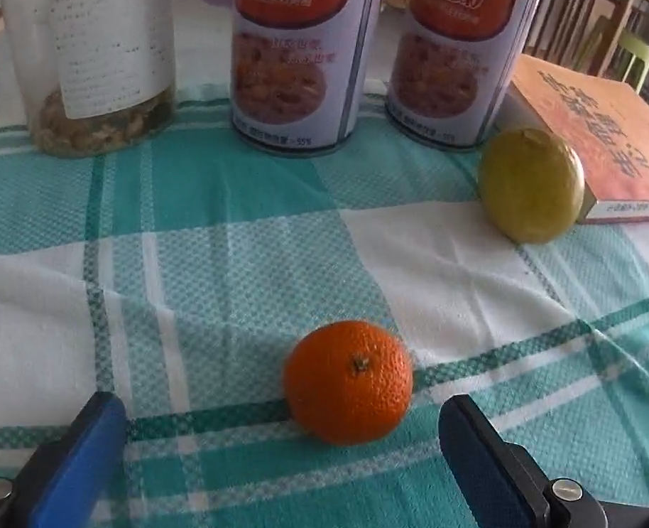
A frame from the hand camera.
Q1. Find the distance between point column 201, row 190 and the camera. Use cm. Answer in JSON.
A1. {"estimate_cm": 17.3}

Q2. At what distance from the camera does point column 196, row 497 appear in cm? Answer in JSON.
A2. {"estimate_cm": 9.9}

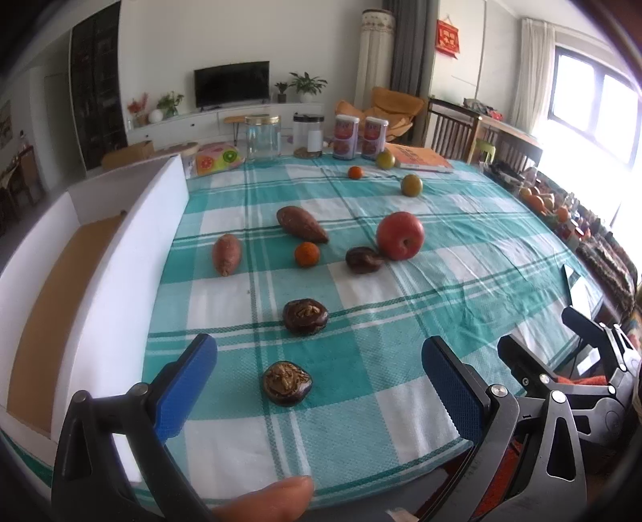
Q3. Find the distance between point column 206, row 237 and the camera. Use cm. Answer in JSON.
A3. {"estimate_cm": 35.6}

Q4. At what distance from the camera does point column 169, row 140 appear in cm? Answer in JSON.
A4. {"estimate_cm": 221.2}

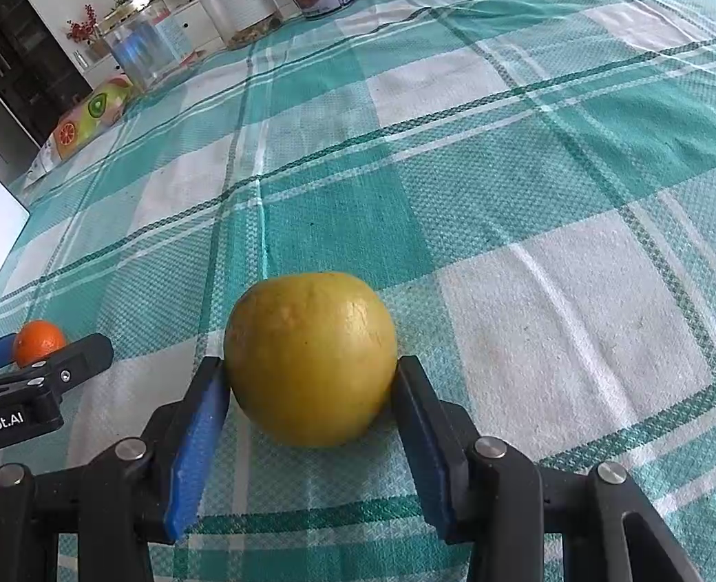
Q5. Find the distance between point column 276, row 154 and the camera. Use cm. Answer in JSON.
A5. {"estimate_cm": 24.0}

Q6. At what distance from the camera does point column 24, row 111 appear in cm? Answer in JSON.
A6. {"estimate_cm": 238.1}

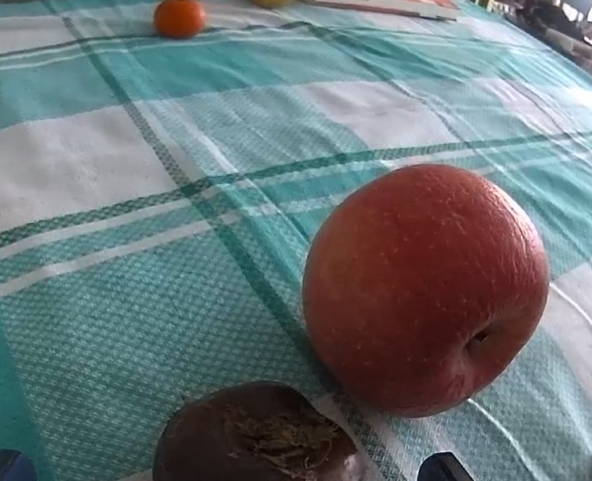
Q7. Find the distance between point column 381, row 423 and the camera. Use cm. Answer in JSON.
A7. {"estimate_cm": 13.3}

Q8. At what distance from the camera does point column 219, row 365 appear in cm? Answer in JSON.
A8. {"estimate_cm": 13.7}

